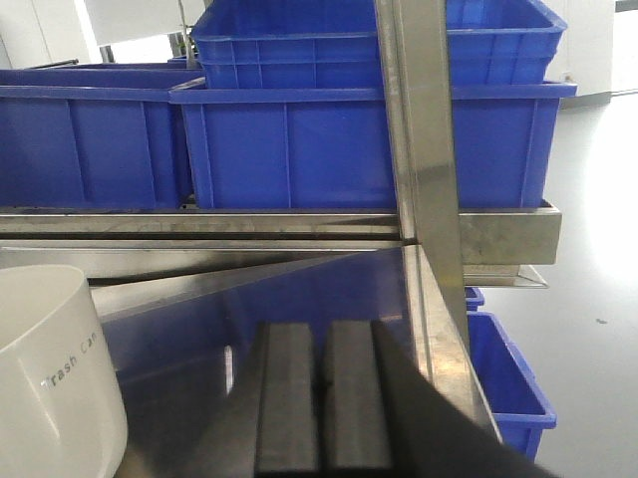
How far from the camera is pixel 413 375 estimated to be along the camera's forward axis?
93mm

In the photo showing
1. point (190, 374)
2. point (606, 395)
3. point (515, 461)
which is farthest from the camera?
point (606, 395)

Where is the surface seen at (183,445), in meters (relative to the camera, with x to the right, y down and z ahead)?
(-0.084, 0.138, 0.309)

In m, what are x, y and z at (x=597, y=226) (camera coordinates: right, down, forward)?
(1.277, 0.018, 2.303)

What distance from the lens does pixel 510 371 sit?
1.02m

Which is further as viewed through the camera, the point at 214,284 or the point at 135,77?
the point at 135,77

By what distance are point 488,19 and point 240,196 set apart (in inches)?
18.42

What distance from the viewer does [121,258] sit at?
0.58 meters

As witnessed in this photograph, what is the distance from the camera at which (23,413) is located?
223 millimetres

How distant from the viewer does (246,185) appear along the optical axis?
0.60 m

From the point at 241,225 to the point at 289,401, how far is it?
526 millimetres

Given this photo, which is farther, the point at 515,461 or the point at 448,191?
the point at 448,191

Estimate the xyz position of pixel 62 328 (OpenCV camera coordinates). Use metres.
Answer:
(-0.125, 0.051, 0.242)

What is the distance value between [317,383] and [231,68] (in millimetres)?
536

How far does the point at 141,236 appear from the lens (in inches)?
24.99

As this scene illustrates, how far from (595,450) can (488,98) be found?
1067 millimetres

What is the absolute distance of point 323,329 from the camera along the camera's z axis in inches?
17.39

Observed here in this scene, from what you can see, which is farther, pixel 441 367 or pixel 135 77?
pixel 135 77

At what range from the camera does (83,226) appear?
2.101ft

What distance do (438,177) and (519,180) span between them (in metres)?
0.12

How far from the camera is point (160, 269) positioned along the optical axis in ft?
1.93

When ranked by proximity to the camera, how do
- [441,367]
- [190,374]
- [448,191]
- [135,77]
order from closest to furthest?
[441,367], [190,374], [448,191], [135,77]
